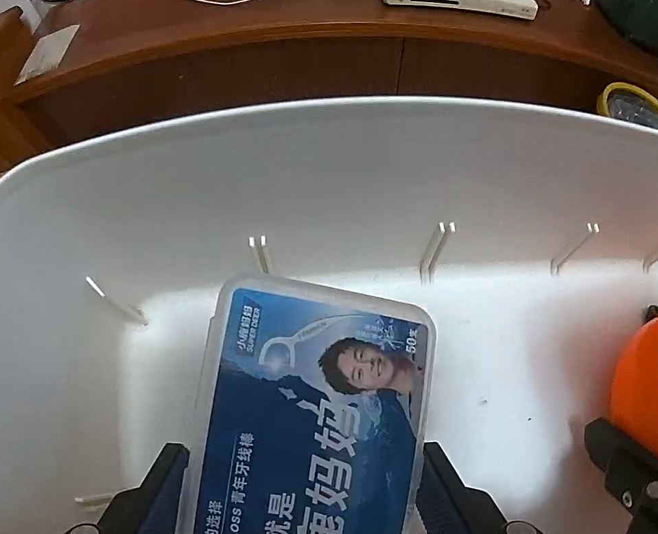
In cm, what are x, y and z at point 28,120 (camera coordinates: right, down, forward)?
(-67.8, -38.2, 75.6)

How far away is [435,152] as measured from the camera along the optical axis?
97mm

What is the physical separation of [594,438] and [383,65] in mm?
802

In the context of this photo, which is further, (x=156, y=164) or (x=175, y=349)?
(x=175, y=349)

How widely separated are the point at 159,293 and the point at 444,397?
109 millimetres

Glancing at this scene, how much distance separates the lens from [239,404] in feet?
0.293

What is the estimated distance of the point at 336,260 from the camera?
5.58 inches

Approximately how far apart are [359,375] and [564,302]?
0.107 meters

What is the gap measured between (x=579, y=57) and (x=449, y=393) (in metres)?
0.873

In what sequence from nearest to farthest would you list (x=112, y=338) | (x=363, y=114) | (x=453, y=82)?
(x=363, y=114)
(x=112, y=338)
(x=453, y=82)

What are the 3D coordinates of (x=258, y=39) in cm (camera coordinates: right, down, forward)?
(-11.7, -42.3, 68.2)

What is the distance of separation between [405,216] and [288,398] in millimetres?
62

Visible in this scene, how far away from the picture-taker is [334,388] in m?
0.095

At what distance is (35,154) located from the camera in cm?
81.3

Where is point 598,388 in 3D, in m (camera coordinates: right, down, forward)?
(0.111, 0.044, 0.140)

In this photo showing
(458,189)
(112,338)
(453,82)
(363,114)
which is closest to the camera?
(363,114)

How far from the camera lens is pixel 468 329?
0.487 ft

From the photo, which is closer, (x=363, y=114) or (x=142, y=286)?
(x=363, y=114)

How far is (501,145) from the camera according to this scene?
9.4 centimetres

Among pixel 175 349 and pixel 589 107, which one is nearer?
pixel 175 349

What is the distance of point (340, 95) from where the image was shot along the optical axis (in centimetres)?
85.6

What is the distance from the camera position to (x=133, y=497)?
0.245ft

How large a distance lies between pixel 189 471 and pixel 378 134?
0.087 m
